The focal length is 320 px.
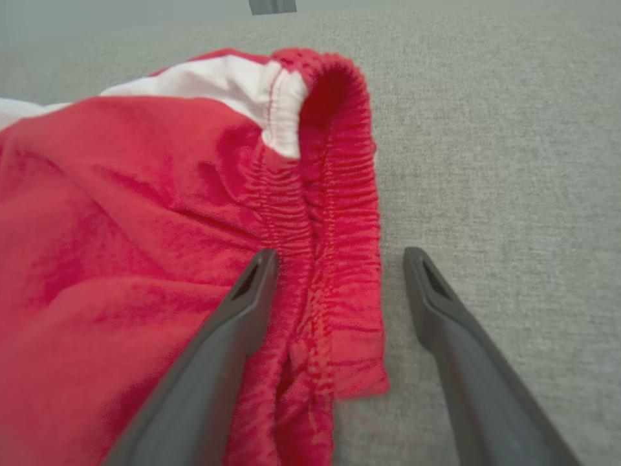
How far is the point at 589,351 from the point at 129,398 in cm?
12.1

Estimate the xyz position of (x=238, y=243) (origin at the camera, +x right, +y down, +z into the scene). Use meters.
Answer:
(-0.023, 0.003, 0.102)

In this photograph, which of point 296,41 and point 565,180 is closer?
point 565,180

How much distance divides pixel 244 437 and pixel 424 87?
16.3 cm

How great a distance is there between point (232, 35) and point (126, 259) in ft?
0.62

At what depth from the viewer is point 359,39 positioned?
197 mm

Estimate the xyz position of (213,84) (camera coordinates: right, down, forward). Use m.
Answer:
(-0.033, -0.051, 0.111)

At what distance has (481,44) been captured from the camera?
0.577ft

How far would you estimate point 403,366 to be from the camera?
8.9 cm

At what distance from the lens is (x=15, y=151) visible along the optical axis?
11.7 cm

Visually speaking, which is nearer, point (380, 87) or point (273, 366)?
point (273, 366)

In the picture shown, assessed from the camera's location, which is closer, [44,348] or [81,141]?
[44,348]

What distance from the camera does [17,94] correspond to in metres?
0.22

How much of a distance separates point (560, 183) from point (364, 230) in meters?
0.08

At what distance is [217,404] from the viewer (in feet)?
0.21

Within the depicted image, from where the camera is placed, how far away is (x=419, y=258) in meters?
0.10

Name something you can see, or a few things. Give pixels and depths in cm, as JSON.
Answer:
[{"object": "thick elastic waistband", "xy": [335, 214], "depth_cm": 10.0}]

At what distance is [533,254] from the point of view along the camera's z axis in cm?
10.0
